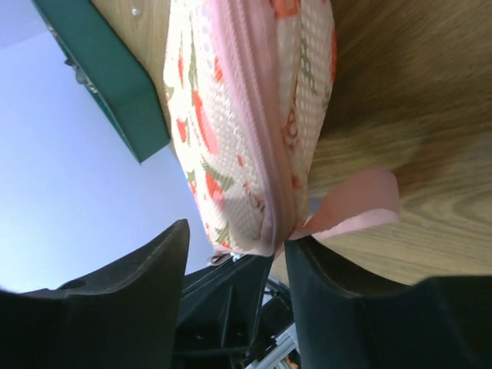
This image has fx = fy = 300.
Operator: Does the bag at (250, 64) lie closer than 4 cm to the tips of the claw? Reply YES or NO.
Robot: NO
